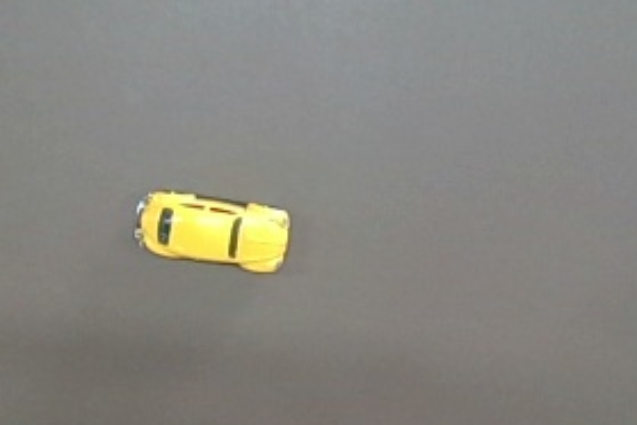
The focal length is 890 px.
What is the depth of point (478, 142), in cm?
64.1
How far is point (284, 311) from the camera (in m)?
0.660
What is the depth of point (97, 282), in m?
0.659
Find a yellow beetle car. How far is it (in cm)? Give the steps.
Position in the image: (176, 225)
Edge pixels: (134, 218), (285, 242)
Apparent size = sqrt((285 - 134)**2 + (242 - 218)**2) = 153 px
Physical size ~ 10.8 cm
Distance = focal length * physical size / apparent size = 890 * 10.8 / 153 = 62.8 cm
